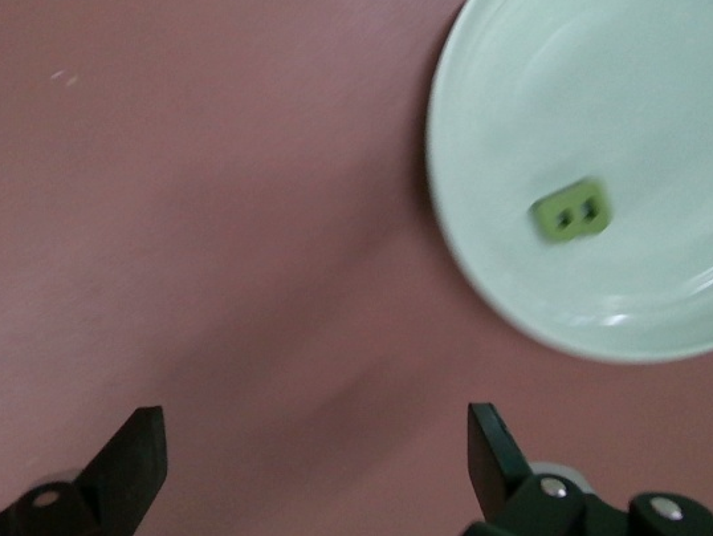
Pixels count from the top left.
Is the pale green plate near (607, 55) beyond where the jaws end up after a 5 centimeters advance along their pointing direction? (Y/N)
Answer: Y
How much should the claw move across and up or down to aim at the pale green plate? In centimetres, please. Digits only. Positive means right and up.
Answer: (+12.5, +12.7)
